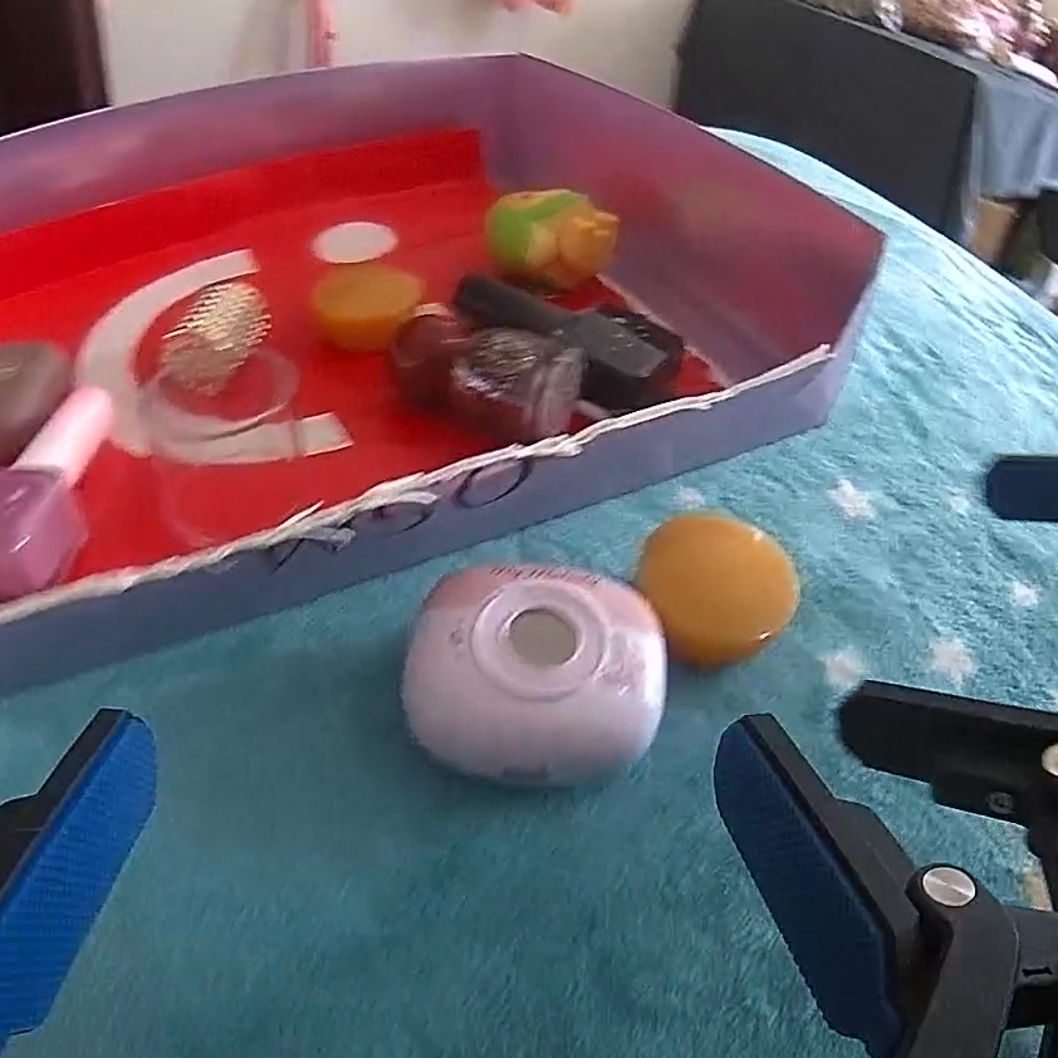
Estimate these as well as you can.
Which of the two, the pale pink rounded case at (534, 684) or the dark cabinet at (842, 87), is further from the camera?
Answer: The dark cabinet
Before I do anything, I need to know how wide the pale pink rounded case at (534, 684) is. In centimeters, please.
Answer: 5.0 centimeters
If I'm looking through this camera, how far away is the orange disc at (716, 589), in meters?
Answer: 0.160 meters
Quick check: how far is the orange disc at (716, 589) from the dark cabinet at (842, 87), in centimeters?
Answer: 125.6 centimeters
